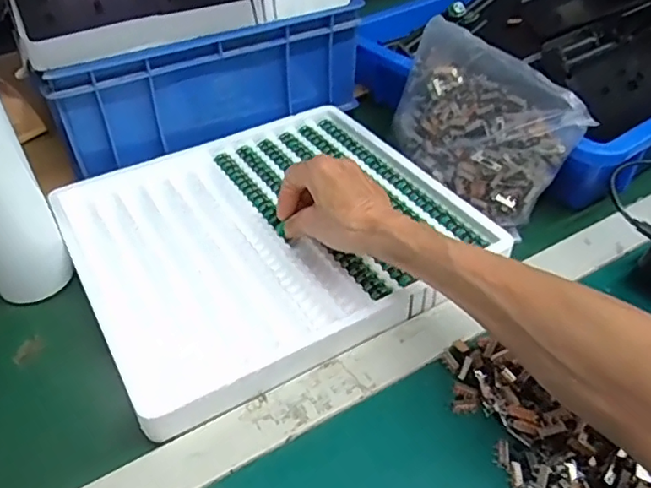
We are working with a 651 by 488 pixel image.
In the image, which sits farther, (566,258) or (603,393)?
(566,258)

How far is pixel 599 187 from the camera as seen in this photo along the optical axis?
0.52m

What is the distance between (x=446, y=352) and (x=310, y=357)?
0.10m

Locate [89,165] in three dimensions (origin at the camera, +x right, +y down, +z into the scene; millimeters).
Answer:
(-236, -78, 554)

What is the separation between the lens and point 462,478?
343mm

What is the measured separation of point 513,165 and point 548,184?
1.53 inches

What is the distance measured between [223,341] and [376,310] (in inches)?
4.45

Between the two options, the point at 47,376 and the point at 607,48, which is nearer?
the point at 47,376

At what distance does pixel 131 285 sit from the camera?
1.478ft

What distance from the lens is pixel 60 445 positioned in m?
0.37

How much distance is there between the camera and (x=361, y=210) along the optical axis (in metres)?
0.40

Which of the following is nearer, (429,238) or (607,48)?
(429,238)

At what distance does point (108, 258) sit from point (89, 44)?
19.7cm

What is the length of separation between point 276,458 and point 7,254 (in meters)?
0.26

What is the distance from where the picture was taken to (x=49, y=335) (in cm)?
43.4

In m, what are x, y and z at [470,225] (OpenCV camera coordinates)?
(0.124, -0.016, 0.494)

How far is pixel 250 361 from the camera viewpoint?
1.265 feet

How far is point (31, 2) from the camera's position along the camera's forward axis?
1.591 ft

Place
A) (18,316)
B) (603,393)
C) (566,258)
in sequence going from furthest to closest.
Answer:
(566,258) > (18,316) > (603,393)

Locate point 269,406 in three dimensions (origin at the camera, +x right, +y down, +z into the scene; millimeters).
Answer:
(-38, 110, 382)

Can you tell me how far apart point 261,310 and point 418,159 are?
0.23 metres

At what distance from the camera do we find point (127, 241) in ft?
1.61

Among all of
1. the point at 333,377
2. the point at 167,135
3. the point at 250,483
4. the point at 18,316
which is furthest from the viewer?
the point at 167,135
